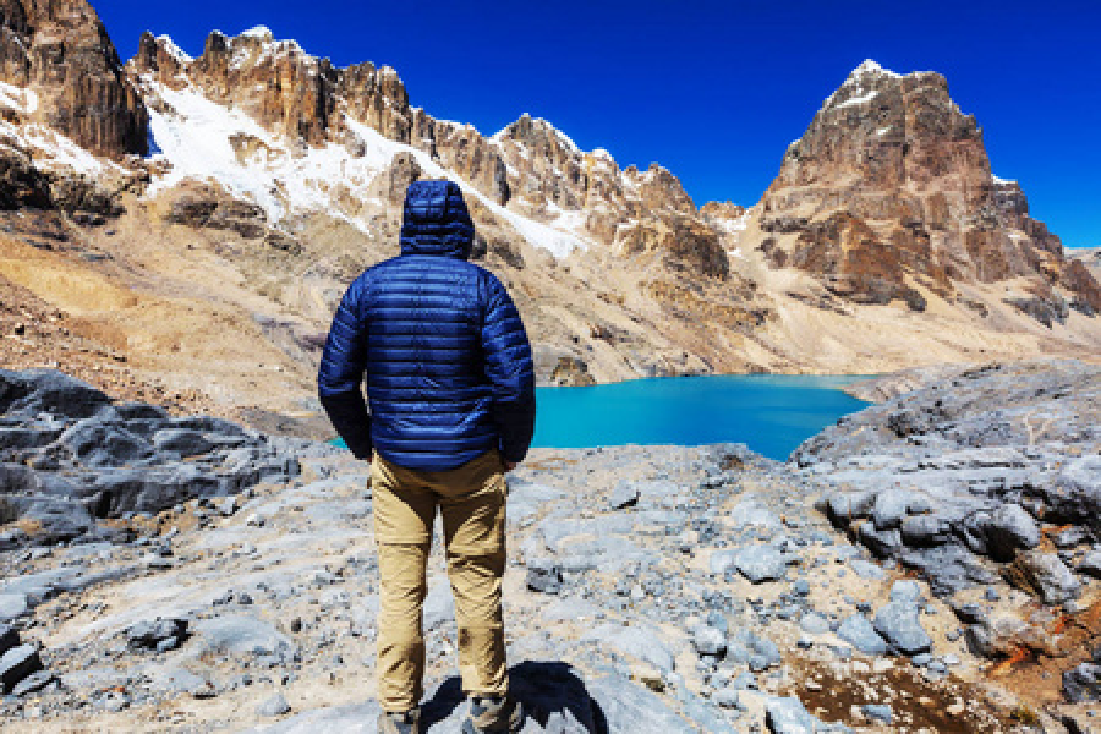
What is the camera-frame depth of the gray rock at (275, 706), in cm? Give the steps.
Edge pixels: (259, 716), (286, 698)
Actual size across the view ≈ 22.1 cm
Apparent size = √((286 - 259)² + (716 - 698)²) = 32 px
Focal length ≈ 550 px
Depth = focal length × actual size / apparent size = 550 × 22.1 / 32 = 379.8 cm
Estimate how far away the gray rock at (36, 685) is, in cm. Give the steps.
Edge pixels: (11, 695), (53, 672)
Actual size across the view ≈ 34.6 cm
Apparent size = √((53 - 11)² + (695 - 672)²) = 48 px
Depth = focal length × actual size / apparent size = 550 × 34.6 / 48 = 396.5 cm
